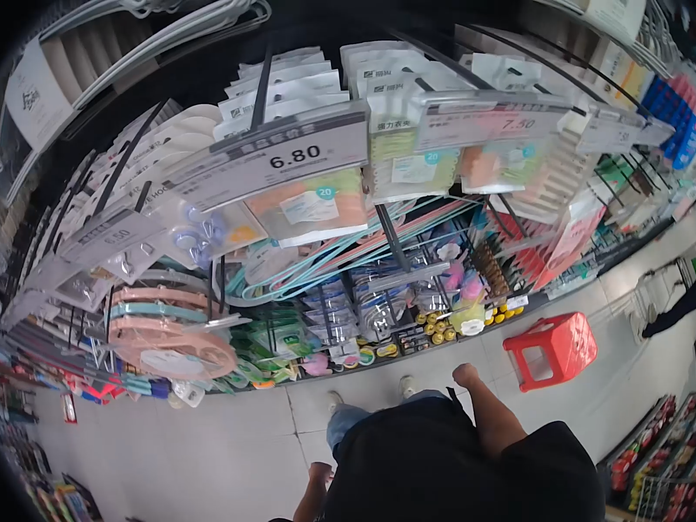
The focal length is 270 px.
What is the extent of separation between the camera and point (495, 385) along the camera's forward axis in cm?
133.3

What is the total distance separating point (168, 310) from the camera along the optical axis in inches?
17.08

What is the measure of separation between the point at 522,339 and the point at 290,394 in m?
1.44

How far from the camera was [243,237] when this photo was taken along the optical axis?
1.043 ft

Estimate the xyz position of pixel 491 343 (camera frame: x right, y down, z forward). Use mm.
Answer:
(847, 495, 1364)

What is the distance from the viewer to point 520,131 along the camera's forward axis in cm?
12.3

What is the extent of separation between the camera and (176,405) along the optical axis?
1201 mm

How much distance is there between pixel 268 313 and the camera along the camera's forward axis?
80.8cm

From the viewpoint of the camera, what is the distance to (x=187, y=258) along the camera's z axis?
0.28 meters

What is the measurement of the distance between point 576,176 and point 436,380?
1.34 meters

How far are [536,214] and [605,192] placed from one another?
0.659 ft

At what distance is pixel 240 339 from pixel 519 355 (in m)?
1.42

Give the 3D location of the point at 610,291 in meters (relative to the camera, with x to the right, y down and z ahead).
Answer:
(2.115, 0.244, 1.351)

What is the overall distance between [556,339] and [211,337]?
1.38 m

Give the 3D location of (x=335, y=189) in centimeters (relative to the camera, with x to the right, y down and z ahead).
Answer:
(-1.2, -6.9, 24.9)

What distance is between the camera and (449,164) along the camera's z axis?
0.889 feet

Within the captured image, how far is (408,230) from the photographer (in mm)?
683
